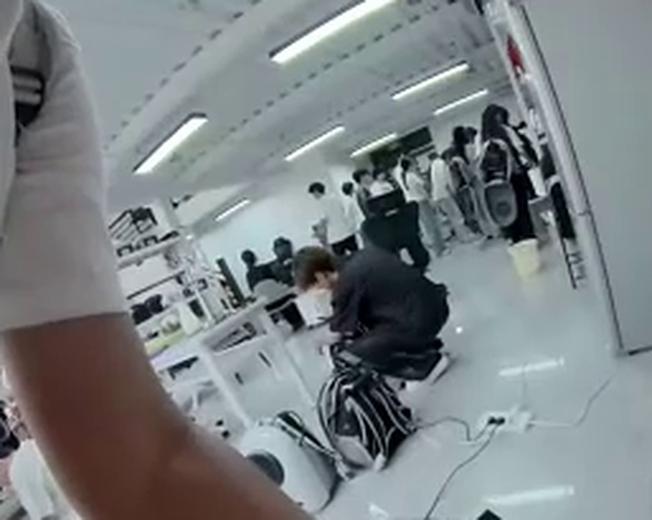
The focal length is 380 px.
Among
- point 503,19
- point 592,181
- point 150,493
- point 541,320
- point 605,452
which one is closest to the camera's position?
point 150,493

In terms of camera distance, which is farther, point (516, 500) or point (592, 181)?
point (592, 181)

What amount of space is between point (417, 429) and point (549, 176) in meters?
1.85

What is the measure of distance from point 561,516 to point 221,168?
5495 millimetres

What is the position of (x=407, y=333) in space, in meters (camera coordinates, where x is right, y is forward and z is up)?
(0.383, 1.815, -0.353)

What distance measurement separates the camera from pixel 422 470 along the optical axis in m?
1.30

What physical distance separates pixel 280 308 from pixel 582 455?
4.09 meters

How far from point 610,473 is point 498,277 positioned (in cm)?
249.2

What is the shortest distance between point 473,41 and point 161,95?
345.3 cm

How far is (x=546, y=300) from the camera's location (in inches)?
88.42

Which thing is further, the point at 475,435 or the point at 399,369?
the point at 399,369

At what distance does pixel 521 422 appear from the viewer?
1266 mm

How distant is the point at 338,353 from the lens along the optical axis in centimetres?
173.7

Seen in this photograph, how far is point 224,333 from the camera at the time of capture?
209.5cm

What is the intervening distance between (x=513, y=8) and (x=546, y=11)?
119 mm

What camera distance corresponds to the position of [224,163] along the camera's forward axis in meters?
5.45

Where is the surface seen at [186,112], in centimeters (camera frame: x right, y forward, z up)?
(-149.1, 414.5, 153.4)

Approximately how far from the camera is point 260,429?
4.830 ft

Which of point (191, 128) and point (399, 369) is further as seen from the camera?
point (191, 128)

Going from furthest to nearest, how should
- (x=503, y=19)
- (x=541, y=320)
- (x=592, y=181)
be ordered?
(x=503, y=19) → (x=541, y=320) → (x=592, y=181)

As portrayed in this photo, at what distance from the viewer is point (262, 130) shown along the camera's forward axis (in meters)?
5.09

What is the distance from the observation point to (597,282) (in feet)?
4.22

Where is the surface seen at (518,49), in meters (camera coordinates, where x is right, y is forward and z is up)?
(0.677, 1.296, 0.841)
